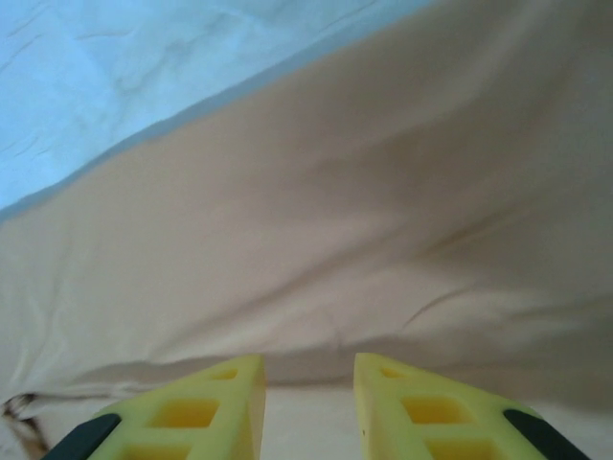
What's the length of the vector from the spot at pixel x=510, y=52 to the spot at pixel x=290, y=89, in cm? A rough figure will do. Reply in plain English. The actual distance between the spot at pixel x=510, y=52 and the spot at pixel x=290, y=89 is close to 6 cm.
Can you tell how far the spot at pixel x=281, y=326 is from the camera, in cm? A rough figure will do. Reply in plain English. The camera sees the spot at pixel x=281, y=326 at a depth of 15 cm.
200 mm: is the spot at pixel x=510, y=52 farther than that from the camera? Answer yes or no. No
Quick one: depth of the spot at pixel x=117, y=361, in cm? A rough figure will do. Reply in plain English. Looking through the camera, the spot at pixel x=117, y=361 is about 21 cm away.
